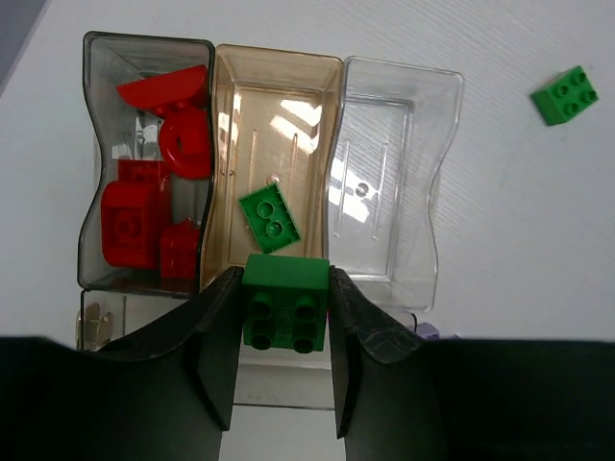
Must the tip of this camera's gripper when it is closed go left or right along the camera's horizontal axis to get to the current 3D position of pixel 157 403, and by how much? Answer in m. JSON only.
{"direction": "left", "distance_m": 0.017}

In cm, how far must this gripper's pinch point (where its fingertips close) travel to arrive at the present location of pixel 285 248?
15.4

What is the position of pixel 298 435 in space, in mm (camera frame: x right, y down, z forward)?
(-2, 179, 333)

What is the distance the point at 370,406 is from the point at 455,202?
0.946ft

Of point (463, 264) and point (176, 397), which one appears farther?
point (463, 264)

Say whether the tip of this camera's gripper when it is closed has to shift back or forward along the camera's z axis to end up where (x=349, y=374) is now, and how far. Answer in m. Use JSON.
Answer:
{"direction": "back", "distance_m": 0.069}

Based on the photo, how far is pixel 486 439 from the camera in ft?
0.098

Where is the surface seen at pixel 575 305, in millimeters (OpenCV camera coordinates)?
(244, 64, 331)

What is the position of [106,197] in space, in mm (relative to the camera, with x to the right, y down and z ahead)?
(-131, -25, 254)

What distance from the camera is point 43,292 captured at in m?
0.305

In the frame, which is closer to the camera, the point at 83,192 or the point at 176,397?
the point at 176,397

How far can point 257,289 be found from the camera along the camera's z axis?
0.132 m

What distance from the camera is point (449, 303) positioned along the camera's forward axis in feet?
1.066

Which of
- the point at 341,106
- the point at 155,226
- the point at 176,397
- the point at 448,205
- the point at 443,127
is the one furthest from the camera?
the point at 448,205

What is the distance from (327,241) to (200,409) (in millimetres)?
176

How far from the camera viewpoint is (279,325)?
0.140m

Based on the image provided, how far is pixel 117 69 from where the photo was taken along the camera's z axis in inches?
10.08

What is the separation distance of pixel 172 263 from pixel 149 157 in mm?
91

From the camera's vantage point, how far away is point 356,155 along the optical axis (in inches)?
12.03

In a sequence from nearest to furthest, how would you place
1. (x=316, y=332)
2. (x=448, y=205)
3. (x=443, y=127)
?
(x=316, y=332), (x=443, y=127), (x=448, y=205)

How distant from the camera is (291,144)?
301 millimetres

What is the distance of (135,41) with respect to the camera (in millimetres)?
226

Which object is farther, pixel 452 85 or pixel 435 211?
pixel 435 211

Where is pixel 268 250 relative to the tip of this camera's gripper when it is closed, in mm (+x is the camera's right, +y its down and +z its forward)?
(-19, -4, 140)

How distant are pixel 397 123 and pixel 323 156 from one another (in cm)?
7.2

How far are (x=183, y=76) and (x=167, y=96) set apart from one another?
17mm

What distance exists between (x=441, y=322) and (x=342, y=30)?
0.255 metres
